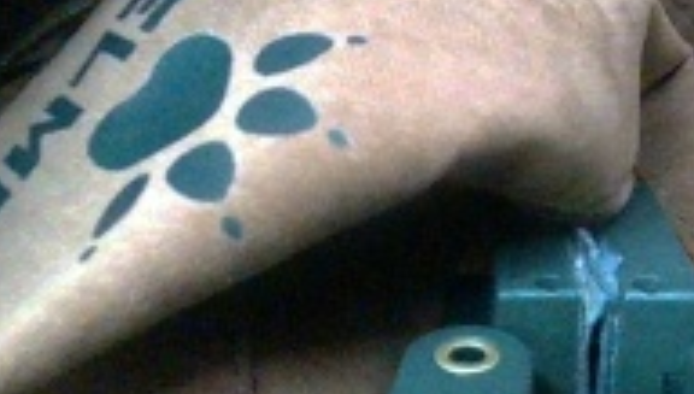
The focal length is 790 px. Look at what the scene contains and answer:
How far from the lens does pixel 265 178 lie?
0.076 meters

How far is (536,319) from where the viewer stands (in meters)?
0.082

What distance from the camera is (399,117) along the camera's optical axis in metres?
0.078

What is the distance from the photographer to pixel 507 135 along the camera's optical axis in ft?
0.269

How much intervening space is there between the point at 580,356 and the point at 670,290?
0.012 m

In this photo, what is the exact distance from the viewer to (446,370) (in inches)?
2.92

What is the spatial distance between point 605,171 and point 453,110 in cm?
2.4

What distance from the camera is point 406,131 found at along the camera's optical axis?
78 millimetres

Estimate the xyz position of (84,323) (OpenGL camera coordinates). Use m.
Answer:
(-0.023, -0.011, -0.076)

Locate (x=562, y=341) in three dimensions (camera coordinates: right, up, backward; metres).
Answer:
(0.023, -0.016, -0.082)

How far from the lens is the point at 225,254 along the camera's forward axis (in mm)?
76

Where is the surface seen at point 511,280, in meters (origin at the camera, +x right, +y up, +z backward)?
(0.018, -0.009, -0.085)

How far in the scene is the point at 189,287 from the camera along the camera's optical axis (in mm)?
77

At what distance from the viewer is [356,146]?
0.252 feet
